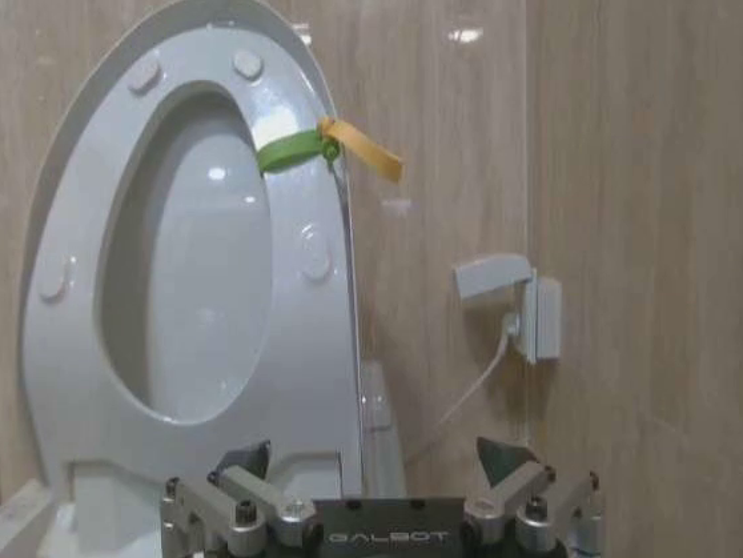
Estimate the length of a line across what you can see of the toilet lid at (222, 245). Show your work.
True size ≈ 37.2 cm
Opposite edges: (28, 250), (349, 242)
Size in pixels = √((349 - 28)² + (250 - 242)²) = 321 px
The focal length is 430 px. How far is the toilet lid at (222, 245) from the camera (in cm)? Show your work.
Depth = focal length × true size / size in pixels = 430 × 37.2 / 321 = 49.8 cm
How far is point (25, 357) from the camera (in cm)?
48.0
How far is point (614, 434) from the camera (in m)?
0.52
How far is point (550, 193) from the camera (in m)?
0.69
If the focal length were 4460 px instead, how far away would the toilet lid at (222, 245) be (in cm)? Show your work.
Depth = focal length × true size / size in pixels = 4460 × 37.2 / 321 = 516.9 cm
